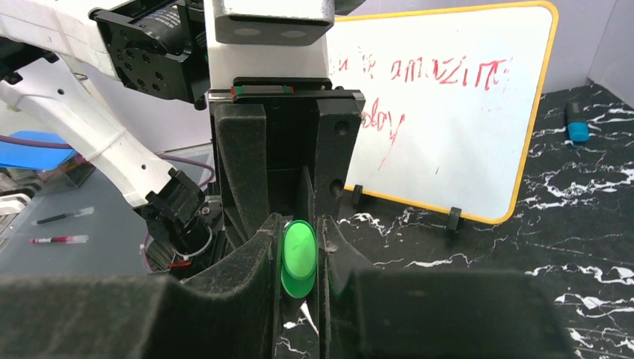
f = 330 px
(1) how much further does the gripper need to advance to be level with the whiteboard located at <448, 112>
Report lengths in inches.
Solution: Roughly 11 inches ahead of the tips.
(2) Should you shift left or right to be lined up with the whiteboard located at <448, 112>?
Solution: Right for the whiteboard located at <448, 112>.
